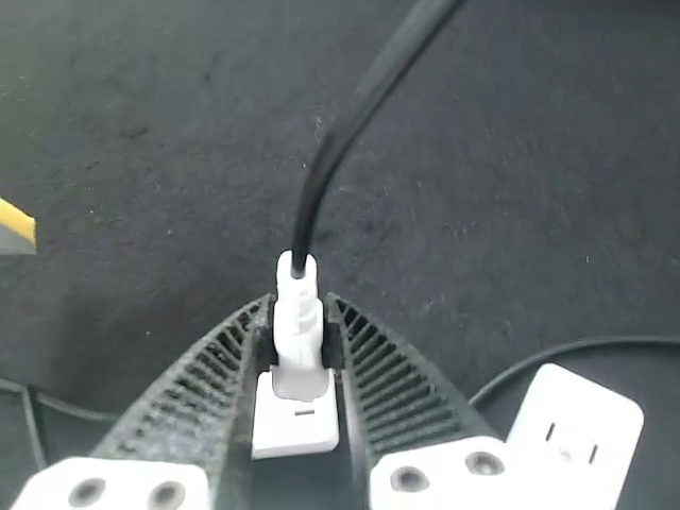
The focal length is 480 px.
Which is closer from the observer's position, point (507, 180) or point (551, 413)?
point (551, 413)

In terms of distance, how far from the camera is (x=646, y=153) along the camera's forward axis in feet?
0.719

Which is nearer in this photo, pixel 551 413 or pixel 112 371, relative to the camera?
pixel 551 413

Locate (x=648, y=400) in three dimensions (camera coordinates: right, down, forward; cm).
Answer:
(10.7, 5.2, 16.5)

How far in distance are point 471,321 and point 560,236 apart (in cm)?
5.5

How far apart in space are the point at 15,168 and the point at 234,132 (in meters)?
0.126

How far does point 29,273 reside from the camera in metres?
0.229

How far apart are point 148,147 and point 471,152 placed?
17.1cm

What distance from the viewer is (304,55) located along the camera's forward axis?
289 millimetres

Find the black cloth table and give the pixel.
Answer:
[510, 213]

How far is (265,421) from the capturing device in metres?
0.159

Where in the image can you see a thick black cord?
[351, 128]

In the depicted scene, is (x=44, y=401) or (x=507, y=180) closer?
(x=44, y=401)

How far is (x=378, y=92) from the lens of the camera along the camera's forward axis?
0.265 feet

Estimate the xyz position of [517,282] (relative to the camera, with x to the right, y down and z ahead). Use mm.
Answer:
(74, 14, 194)

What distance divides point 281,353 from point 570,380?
0.308 ft

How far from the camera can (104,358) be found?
0.200m

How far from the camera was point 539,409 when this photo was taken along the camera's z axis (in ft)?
0.492

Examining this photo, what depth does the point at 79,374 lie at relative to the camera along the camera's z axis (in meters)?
0.197
